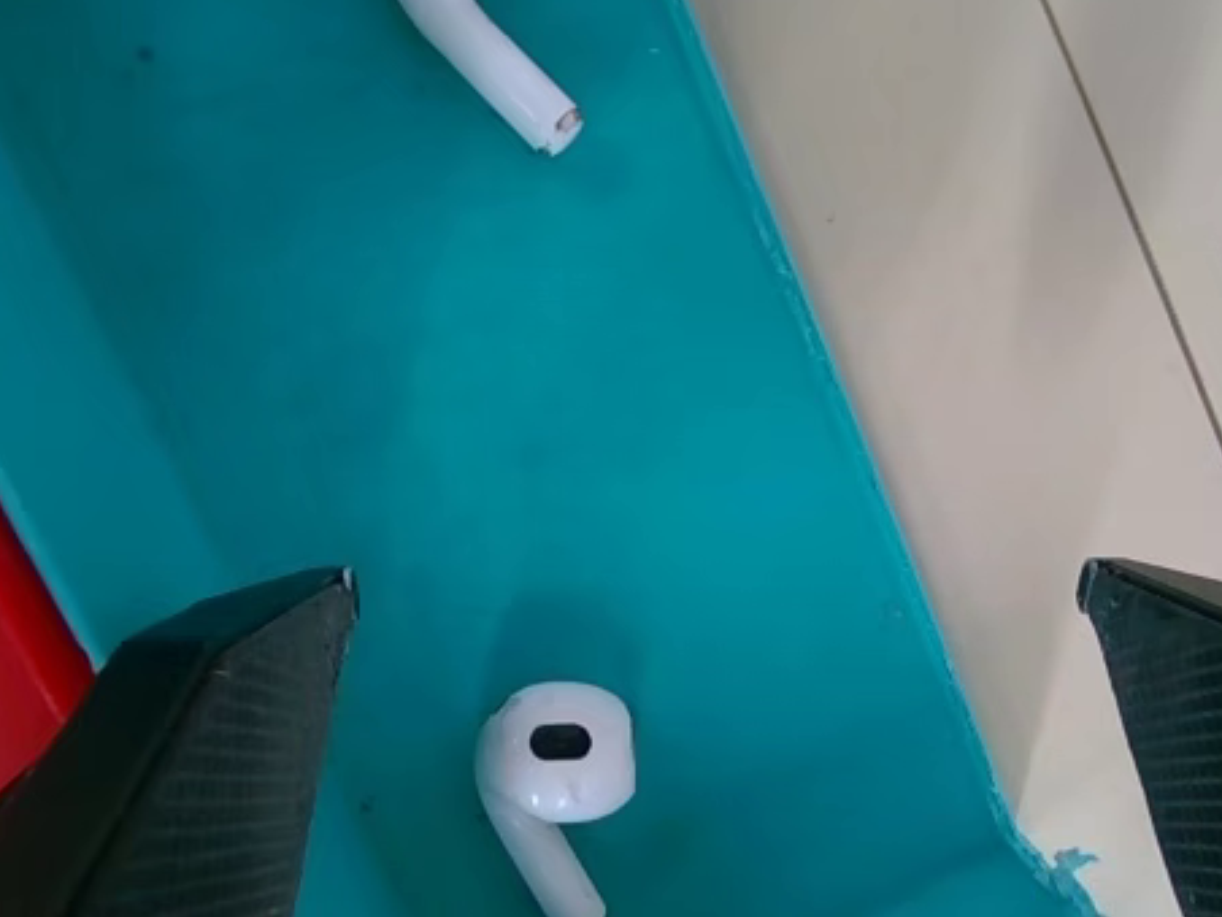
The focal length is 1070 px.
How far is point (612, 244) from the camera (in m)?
0.183
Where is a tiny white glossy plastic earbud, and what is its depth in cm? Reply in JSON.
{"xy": [552, 796], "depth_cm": 17.3}
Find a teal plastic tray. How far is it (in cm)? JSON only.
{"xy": [306, 404], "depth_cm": 19.3}
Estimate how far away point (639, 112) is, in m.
0.180
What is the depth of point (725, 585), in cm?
19.7
